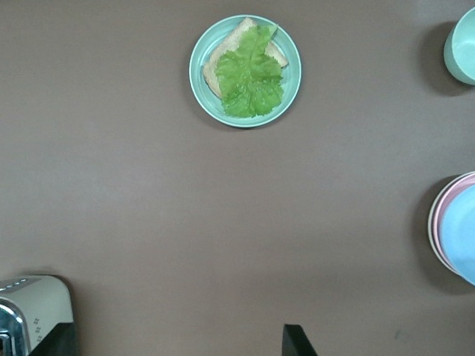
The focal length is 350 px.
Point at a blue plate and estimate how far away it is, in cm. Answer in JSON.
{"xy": [464, 222], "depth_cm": 62.3}
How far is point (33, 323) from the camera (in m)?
0.519
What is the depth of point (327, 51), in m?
0.642
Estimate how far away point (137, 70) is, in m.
0.646
